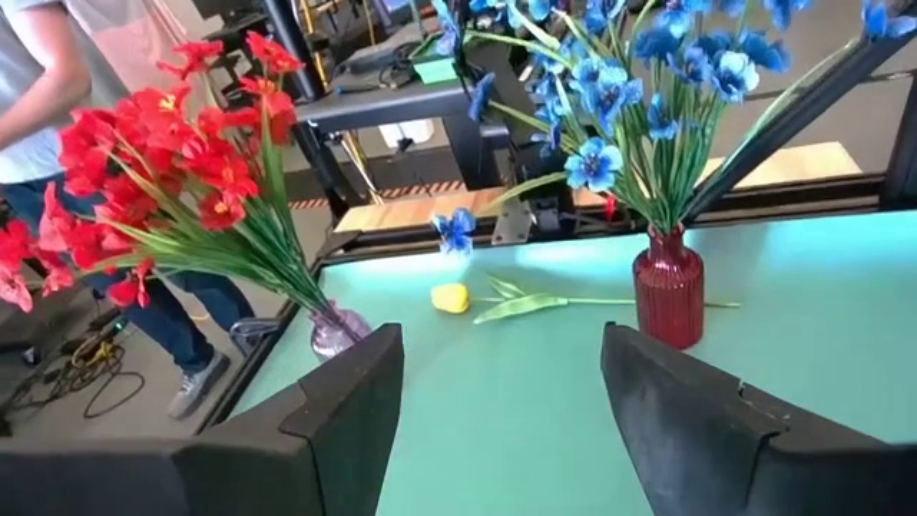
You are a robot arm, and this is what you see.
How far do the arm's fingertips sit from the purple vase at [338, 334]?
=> 36.9 cm
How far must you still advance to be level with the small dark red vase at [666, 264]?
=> 27.1 cm
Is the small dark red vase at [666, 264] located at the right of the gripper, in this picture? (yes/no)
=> yes
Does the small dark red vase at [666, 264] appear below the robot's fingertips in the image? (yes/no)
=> no
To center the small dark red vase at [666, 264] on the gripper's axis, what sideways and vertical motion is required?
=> right by 16.2 cm and down by 8.0 cm
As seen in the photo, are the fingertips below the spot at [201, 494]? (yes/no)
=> no
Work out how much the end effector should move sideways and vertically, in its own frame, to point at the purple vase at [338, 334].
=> left by 13.1 cm and down by 16.4 cm
